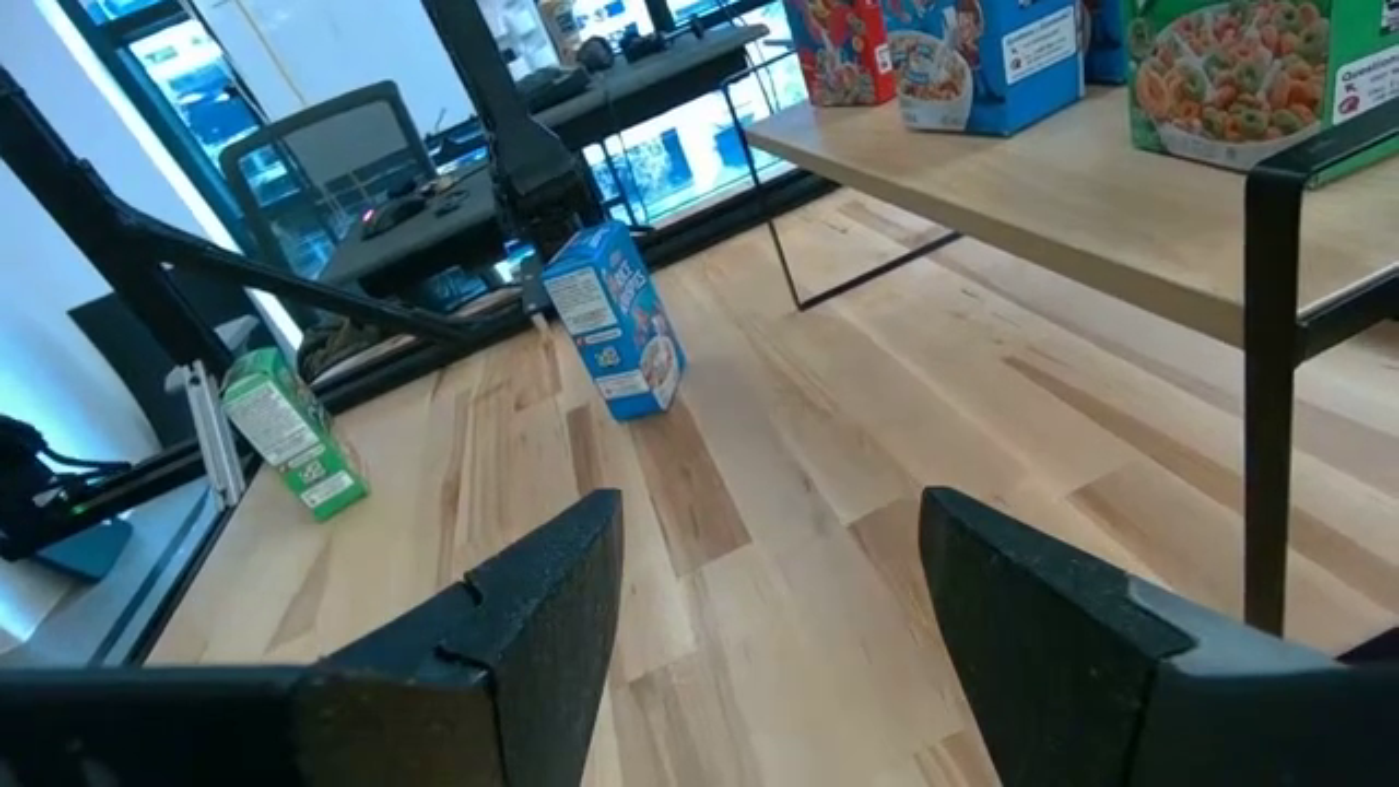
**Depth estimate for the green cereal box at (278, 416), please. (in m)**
Its depth is about 0.512 m.

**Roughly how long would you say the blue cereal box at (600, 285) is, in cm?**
13.1 cm, roughly.

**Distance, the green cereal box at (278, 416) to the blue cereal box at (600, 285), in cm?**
Around 26.4 cm.

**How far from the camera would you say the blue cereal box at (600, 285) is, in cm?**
Roughly 45.7 cm from the viewpoint.

